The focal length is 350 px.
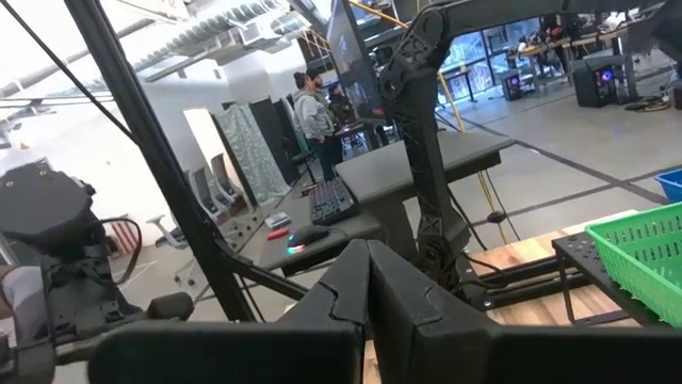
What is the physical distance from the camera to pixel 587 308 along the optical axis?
1.634ft

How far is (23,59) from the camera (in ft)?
11.869

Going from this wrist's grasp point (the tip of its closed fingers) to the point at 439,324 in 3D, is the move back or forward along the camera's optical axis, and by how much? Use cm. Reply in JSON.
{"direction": "back", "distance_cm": 5.1}

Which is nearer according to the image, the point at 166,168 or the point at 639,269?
the point at 639,269

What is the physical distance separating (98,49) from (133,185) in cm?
431.3

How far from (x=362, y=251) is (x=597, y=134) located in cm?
448.6

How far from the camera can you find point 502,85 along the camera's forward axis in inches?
210.46

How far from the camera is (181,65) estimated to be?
479.1 centimetres

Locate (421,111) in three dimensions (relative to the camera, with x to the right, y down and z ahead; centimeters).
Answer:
(11.5, -11.5, 47.3)

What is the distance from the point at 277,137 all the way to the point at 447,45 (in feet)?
15.808

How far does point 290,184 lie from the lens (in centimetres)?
516.8

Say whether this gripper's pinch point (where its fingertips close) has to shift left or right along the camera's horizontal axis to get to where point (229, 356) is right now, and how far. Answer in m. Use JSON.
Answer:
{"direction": "left", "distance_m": 0.021}

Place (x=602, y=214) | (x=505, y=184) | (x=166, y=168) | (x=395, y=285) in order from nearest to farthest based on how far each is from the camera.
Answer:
(x=395, y=285), (x=166, y=168), (x=602, y=214), (x=505, y=184)

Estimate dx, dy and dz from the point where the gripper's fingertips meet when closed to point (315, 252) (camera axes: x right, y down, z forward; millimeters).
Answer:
(-68, 132, 800)

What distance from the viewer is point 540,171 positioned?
327.2cm

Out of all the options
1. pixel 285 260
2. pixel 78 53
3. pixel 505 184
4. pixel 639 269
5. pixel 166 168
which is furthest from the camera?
pixel 78 53

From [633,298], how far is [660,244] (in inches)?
2.73

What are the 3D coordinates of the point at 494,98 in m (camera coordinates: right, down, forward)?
(2.499, -1.529, 5.457)

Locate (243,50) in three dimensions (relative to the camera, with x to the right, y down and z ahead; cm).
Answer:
(-136.0, -208.4, 496.9)

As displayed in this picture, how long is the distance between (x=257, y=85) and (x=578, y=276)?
5144 millimetres

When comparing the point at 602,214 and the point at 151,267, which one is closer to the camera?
the point at 602,214

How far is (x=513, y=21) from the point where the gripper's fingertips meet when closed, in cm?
36.0

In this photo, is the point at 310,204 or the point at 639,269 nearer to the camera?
the point at 639,269

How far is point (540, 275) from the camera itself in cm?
58.4

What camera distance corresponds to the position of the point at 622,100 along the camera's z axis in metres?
4.152

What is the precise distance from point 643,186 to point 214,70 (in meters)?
4.992

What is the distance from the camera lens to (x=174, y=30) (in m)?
4.328
